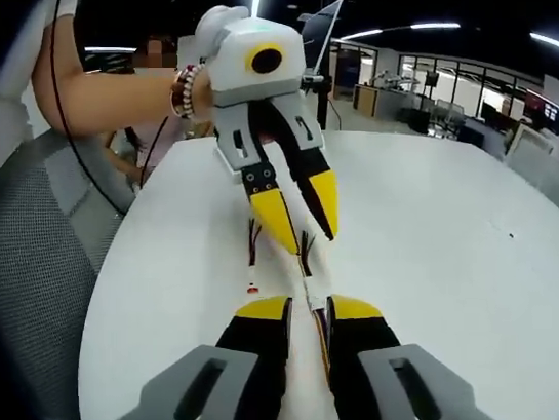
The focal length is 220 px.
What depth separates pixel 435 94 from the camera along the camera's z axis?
4.055m

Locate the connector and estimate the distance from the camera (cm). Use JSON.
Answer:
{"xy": [314, 295], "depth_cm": 17.5}

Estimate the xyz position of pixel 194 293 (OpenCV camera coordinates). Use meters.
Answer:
(-0.078, 0.074, 0.175)

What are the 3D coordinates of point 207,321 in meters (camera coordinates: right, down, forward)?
(-0.060, 0.091, 0.153)

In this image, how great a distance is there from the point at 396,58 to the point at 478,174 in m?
6.471

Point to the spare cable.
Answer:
(253, 256)

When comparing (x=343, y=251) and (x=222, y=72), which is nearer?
(x=222, y=72)

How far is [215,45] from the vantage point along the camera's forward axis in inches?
4.88

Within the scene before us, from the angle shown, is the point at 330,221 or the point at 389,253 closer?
the point at 330,221

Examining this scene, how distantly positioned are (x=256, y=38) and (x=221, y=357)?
0.563 ft

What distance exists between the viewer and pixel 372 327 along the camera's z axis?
7.5 cm

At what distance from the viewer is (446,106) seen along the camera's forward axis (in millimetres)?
3575

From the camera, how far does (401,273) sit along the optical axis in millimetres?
186

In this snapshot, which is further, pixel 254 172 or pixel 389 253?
pixel 389 253

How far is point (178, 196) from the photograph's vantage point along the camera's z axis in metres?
0.301

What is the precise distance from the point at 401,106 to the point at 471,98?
205.0 centimetres

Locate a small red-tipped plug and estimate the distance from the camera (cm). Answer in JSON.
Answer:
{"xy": [252, 289], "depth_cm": 18.1}

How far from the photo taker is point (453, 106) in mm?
3406

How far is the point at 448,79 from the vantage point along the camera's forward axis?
360.0 cm

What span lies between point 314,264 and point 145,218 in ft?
0.757
